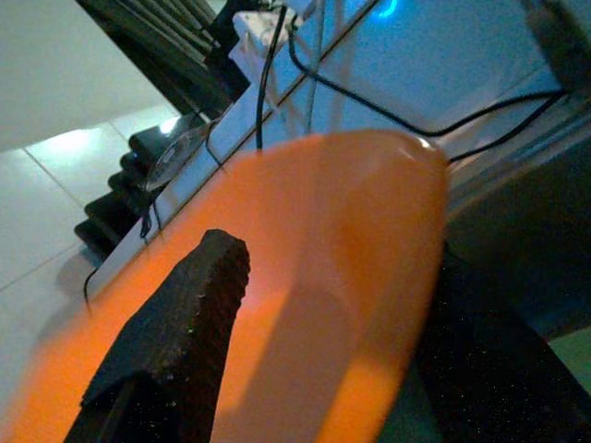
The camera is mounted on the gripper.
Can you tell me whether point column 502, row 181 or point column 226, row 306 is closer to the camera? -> Point column 226, row 306
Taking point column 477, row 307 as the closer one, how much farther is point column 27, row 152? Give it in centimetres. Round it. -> 83 cm
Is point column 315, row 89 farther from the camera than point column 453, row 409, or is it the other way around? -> Point column 315, row 89
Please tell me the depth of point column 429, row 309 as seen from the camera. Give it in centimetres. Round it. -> 7 cm
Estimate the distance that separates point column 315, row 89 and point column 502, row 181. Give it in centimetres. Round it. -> 23 cm
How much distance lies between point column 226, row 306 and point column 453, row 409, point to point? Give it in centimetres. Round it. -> 5 cm
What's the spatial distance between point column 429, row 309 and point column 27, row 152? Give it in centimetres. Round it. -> 109 cm
